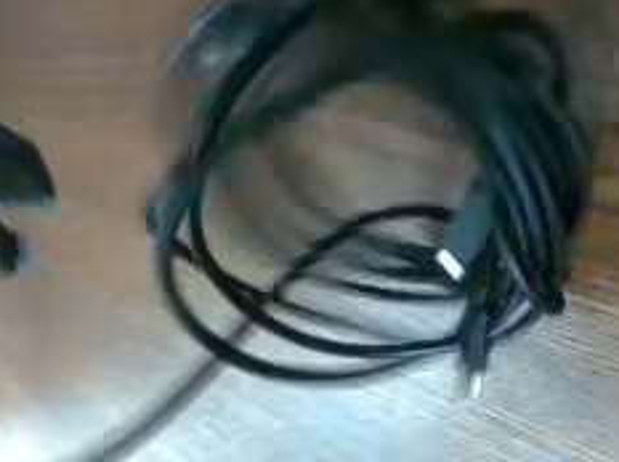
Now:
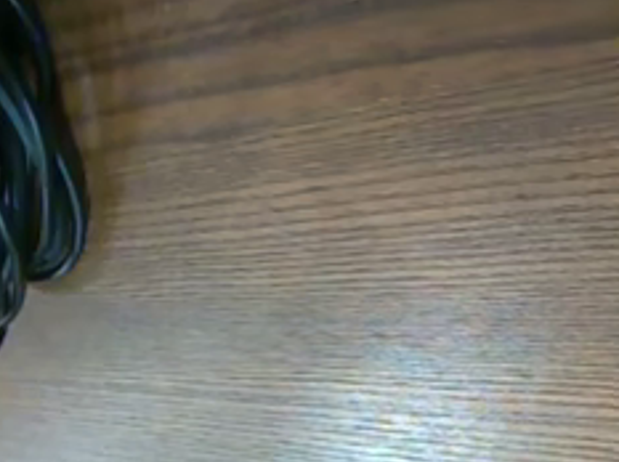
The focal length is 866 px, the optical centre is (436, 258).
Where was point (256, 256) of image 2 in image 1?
out of view
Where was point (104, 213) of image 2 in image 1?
[591, 272]
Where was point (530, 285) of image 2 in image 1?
out of view
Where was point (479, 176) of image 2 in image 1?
out of view
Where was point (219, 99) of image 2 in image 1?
out of view
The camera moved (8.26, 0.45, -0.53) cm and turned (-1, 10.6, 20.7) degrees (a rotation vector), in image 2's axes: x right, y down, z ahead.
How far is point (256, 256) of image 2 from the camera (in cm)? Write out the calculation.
Same point in image 1: out of view, so can't triangulate
Depth: about 19.7 cm
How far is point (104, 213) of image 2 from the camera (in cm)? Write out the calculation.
Same point in image 1: (591, 272)
Lens distortion: small
Without the rotation = (591, 272) rotated by (1, -10.6, -20.7) degrees = (425, 231)
Shift in x = 425 - 104 = 321 px
Pixels from centre = 425 - 436 = -11 px
Depth = (focal length * move right - pixels from centre * move ahead) / shift = (866 * 8.26 - (-11) * (-0.53)) / 321 = (7153.16 - 5.83) / 321 = 7147.33 / 321 = 22.3 cm
